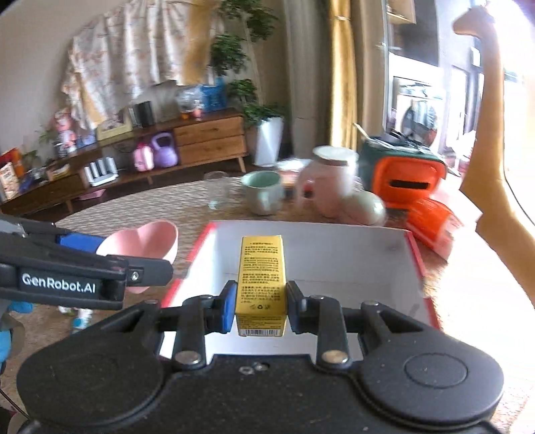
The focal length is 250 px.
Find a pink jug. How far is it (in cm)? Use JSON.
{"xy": [331, 171], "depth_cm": 44.1}
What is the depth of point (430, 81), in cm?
142.2
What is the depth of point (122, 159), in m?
1.79
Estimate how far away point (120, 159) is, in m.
1.79
